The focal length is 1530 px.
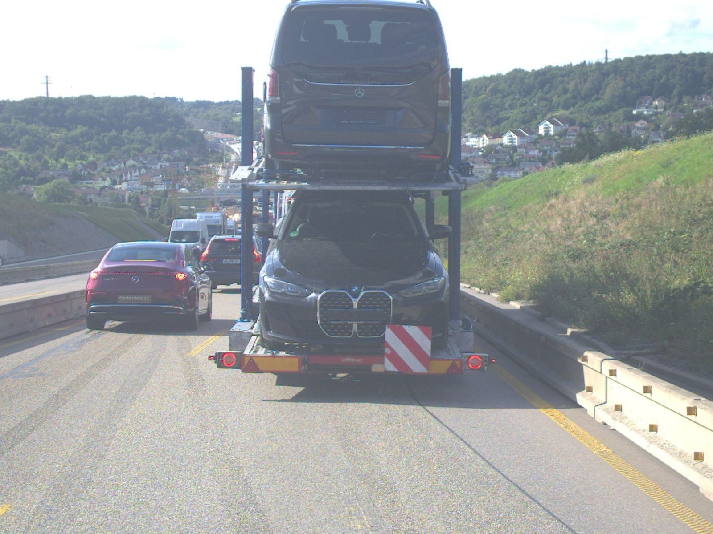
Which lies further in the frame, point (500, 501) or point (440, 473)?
point (440, 473)

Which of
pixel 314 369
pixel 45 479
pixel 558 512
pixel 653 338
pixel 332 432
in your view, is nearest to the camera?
pixel 558 512

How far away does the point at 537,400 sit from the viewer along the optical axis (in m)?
14.4

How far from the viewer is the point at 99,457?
34.9ft

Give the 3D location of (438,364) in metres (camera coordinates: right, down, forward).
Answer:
(0.74, 0.87, 13.80)

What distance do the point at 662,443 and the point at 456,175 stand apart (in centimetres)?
495

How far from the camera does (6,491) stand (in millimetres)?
9043

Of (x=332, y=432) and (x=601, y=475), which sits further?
(x=332, y=432)

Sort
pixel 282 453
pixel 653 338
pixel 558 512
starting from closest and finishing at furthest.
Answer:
pixel 558 512
pixel 282 453
pixel 653 338

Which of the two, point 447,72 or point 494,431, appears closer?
point 494,431

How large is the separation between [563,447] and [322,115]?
468 centimetres

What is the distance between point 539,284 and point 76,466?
87.0ft

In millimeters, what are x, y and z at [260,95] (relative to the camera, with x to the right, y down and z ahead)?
(-1093, -1951, 17369)

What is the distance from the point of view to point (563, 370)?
1602 cm

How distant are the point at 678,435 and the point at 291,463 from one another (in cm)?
261

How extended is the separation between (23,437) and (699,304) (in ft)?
41.5

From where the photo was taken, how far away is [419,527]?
811 cm

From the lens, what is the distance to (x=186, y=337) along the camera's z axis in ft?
76.3

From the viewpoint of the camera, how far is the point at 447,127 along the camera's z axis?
14.5 metres

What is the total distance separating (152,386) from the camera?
1567cm

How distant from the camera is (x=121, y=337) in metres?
22.8

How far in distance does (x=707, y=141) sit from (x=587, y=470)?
61.1 metres

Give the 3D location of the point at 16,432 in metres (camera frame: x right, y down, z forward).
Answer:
(-2.64, 1.28, 11.83)
